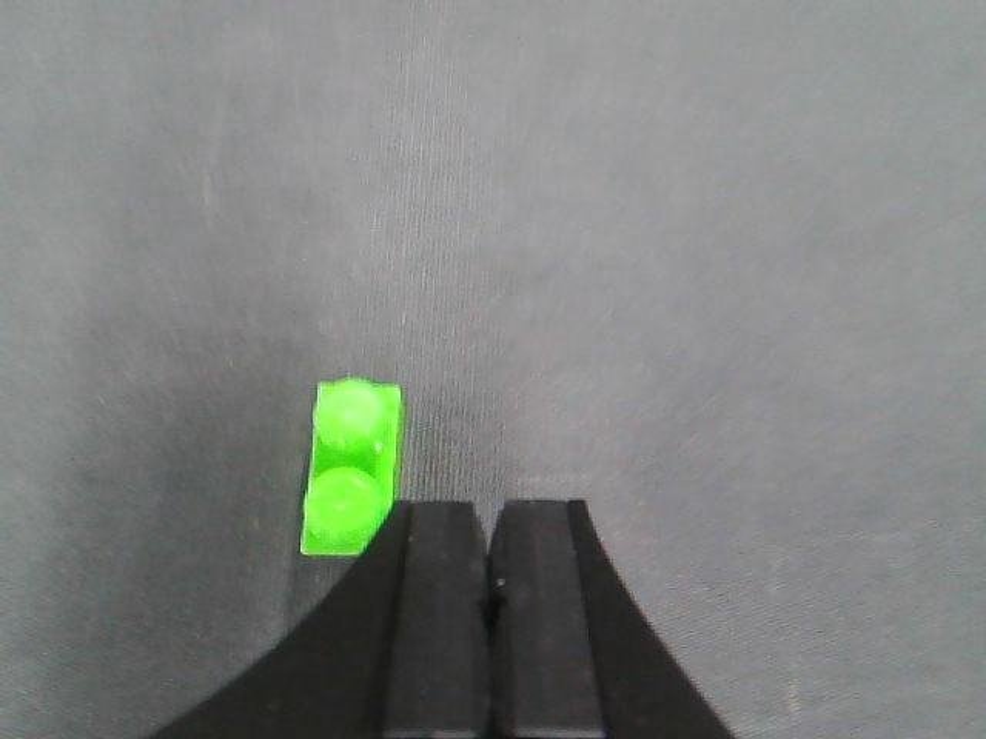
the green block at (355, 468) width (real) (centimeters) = 3.3
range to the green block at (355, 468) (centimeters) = 27.0
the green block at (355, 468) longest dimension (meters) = 0.062
